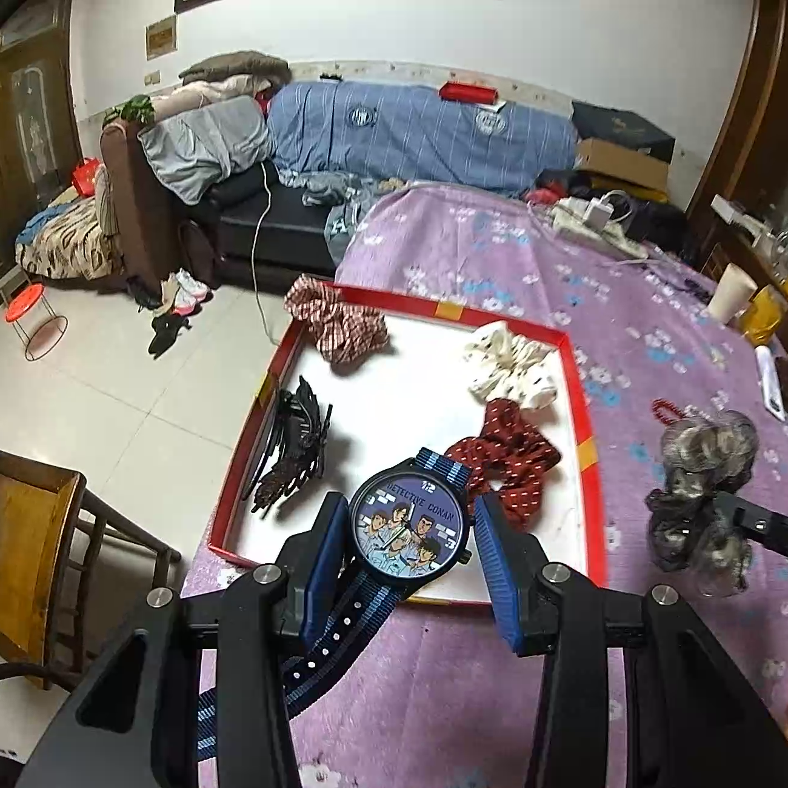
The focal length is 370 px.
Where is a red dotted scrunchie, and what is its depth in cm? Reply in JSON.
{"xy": [505, 459], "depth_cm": 24.7}
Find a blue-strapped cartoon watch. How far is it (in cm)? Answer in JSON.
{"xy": [409, 533], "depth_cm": 10.7}
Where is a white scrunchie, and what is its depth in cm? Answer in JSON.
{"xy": [508, 362], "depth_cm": 31.4}
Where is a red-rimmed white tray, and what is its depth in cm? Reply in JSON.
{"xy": [589, 450], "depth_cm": 27.9}
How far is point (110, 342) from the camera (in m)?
1.268
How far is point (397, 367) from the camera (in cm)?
32.6
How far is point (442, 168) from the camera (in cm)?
135.2
